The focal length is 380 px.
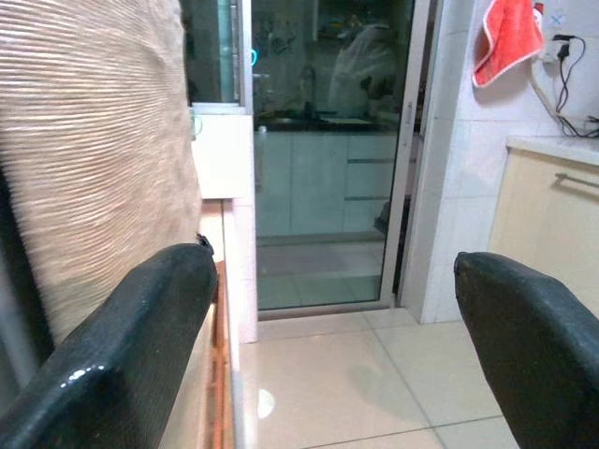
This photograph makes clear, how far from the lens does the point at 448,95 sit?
117.5cm

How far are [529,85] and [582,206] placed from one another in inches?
15.64

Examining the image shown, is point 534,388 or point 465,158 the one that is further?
point 465,158

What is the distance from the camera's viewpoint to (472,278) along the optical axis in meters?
0.092

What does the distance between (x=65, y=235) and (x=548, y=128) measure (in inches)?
55.81

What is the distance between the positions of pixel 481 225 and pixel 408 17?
2.353 ft

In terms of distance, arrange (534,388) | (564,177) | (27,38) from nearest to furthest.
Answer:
(534,388), (27,38), (564,177)

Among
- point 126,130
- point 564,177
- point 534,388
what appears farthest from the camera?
point 564,177

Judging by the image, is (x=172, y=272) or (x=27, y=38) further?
(x=27, y=38)

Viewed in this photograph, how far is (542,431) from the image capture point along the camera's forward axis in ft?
0.226

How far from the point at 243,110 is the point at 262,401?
81.3 centimetres

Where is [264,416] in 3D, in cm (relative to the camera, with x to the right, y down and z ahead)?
(-10.4, 52.5, 103.9)

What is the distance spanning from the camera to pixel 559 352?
6.3 cm

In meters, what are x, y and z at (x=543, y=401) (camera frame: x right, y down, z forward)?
(0.043, 0.032, 0.068)

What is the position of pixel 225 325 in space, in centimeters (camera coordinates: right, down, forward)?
(-14.4, 19.0, 71.3)

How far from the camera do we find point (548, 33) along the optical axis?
1118mm

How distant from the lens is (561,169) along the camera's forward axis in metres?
1.070

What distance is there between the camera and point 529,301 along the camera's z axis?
71 mm

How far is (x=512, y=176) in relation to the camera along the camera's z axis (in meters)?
1.217

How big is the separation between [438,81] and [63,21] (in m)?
1.258

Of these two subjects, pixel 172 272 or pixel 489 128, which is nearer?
pixel 172 272

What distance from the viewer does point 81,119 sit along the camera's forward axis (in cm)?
12.4

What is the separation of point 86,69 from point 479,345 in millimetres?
142
